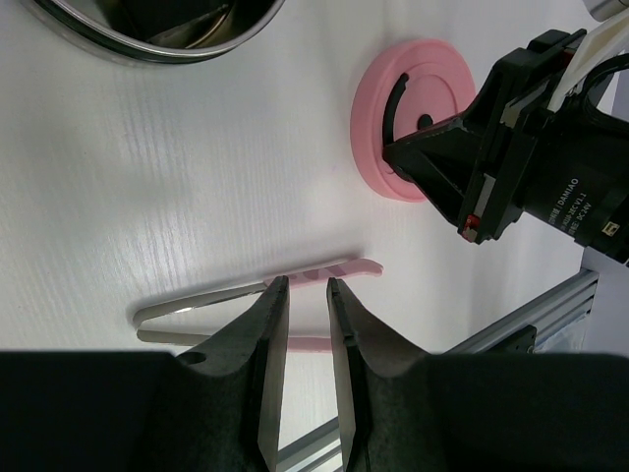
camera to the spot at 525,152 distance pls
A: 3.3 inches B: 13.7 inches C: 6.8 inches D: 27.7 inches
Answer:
C
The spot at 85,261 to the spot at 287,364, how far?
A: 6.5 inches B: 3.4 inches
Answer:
A
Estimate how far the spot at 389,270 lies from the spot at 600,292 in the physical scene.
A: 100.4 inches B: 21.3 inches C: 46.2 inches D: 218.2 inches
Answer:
B
